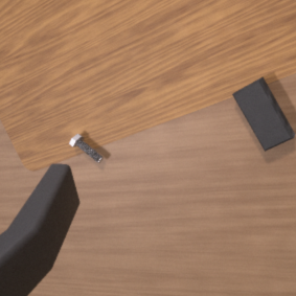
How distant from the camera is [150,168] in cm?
26.5

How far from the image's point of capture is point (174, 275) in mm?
288

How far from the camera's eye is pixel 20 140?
31.7 cm

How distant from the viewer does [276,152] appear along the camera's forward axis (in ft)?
0.699
